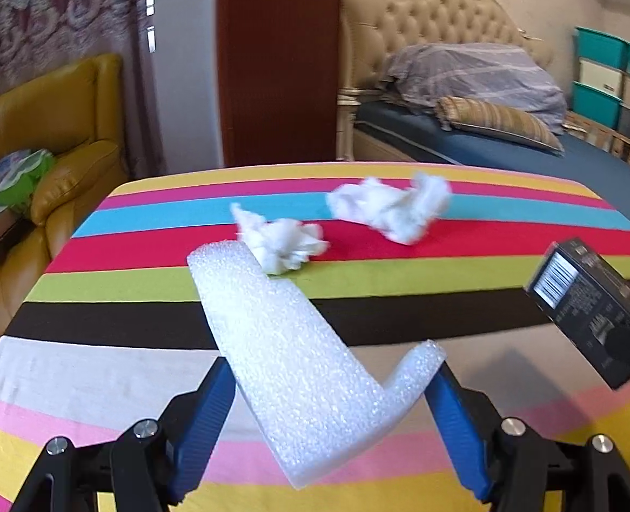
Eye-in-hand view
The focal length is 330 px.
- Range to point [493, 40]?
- 179.2cm
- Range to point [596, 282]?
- 12.1cm
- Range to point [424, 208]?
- 26.1cm
